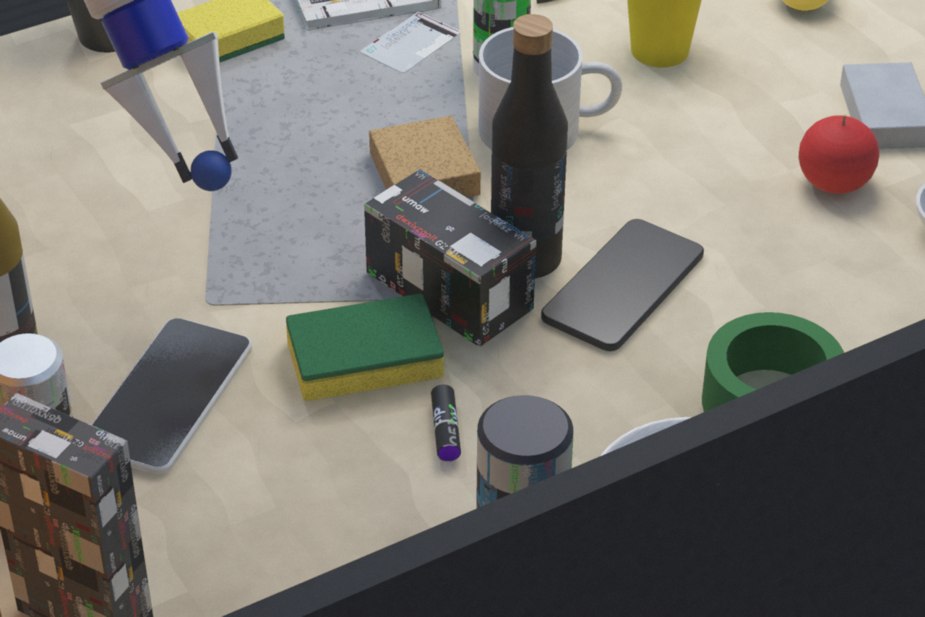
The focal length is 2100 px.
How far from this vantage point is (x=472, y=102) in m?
1.907

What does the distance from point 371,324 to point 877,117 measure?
51.8cm

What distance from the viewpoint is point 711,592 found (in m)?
1.242

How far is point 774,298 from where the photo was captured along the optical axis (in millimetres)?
1711

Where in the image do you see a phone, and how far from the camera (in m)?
(172, 391), 1.616 m

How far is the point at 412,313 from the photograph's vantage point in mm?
1655

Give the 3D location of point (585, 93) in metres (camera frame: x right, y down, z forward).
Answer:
(0.113, -0.197, 1.919)

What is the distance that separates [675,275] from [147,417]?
446 mm

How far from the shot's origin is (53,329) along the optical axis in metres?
1.681

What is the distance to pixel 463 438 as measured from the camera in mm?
1592

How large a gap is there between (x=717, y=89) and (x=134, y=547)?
783mm

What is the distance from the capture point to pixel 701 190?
71.45 inches

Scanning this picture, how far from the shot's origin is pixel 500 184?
1.674 m

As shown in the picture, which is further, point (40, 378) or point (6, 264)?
point (6, 264)

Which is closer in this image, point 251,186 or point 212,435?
point 212,435

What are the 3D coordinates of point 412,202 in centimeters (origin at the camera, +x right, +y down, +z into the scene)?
(-4.0, -8.5, 168.2)

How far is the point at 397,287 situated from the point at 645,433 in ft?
0.849

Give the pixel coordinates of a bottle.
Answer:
(531, 145)

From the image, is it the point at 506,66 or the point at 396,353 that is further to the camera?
the point at 506,66
